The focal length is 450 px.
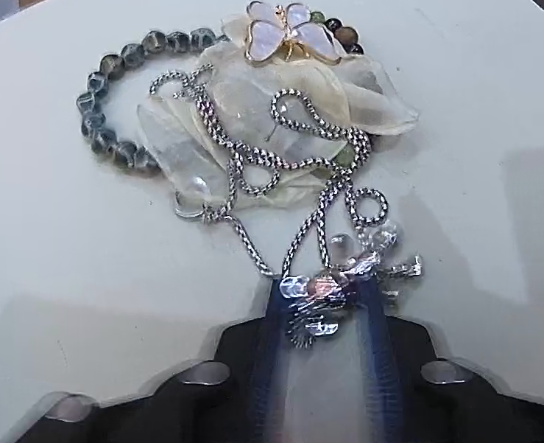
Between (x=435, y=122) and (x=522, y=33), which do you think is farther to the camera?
(x=522, y=33)

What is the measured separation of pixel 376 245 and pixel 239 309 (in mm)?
47

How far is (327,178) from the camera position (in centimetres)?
15.0

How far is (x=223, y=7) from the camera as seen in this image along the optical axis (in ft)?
0.601

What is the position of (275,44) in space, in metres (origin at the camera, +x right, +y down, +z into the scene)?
(0.001, -0.065, 0.160)

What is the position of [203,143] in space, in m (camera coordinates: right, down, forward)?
(-0.023, -0.026, 0.148)

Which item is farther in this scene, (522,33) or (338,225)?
(522,33)

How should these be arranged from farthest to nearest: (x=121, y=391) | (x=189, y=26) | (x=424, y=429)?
(x=189, y=26), (x=121, y=391), (x=424, y=429)

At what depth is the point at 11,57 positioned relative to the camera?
0.170 meters

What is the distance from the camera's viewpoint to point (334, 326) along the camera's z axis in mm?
128

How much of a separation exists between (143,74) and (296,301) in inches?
4.18

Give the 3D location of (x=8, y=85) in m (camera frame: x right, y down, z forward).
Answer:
(-0.114, -0.054, 0.164)

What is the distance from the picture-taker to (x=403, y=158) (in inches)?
6.04

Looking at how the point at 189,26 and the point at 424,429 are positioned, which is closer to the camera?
the point at 424,429

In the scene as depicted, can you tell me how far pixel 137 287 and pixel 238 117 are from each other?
0.065 metres

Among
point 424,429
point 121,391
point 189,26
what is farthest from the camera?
point 189,26

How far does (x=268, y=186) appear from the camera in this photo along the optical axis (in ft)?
0.485

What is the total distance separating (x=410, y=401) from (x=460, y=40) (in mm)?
164

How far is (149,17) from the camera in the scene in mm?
180

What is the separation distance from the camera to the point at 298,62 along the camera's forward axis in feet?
0.517

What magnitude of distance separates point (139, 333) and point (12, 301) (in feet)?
0.150

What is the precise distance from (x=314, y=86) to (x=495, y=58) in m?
0.090

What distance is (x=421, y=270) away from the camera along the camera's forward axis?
137 millimetres
